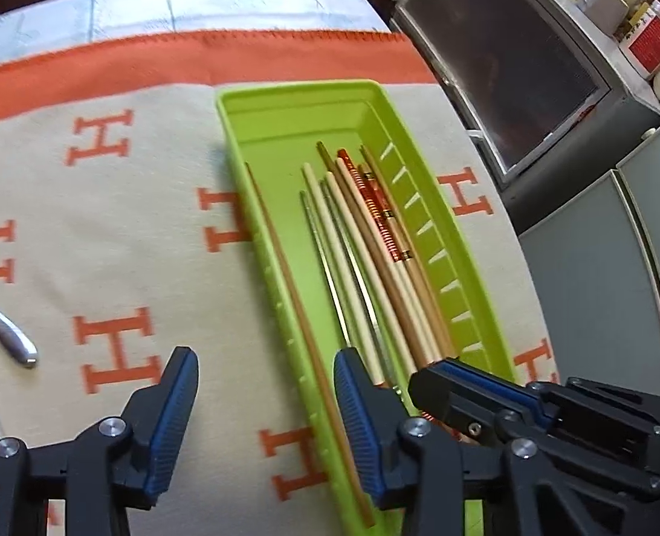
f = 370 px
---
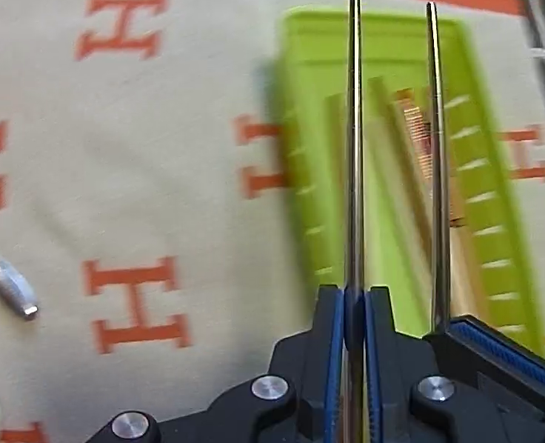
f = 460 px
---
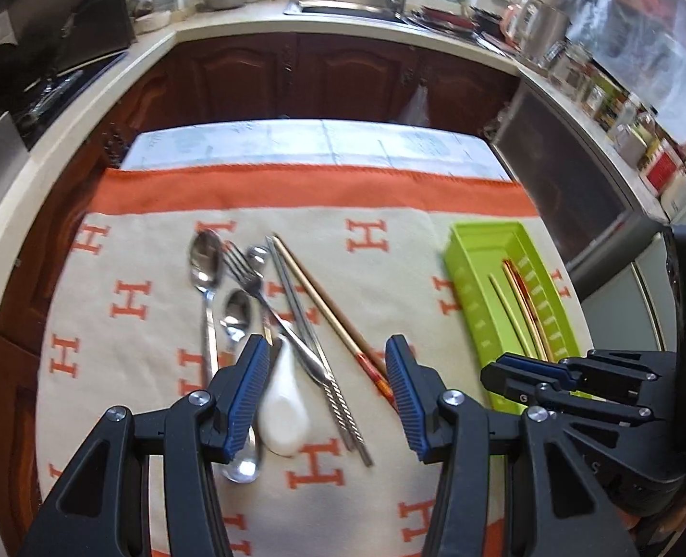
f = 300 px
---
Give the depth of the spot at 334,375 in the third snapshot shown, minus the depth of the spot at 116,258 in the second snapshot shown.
1.4 inches

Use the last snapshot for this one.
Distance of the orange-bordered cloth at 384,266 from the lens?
12.3 inches

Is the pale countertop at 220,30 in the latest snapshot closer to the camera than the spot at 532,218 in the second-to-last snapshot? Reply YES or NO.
NO

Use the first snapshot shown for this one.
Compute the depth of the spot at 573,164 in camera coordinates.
21.2 inches

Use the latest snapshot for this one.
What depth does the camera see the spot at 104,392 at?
7.7 inches

